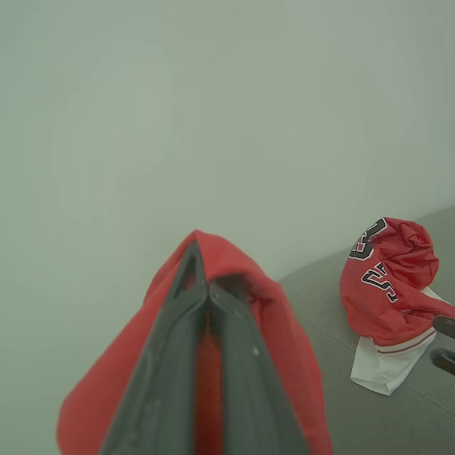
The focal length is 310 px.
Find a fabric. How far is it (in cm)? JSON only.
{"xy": [391, 305], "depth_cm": 45.6}
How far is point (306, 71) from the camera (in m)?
0.684
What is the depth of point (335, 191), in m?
0.829
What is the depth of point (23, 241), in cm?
52.0
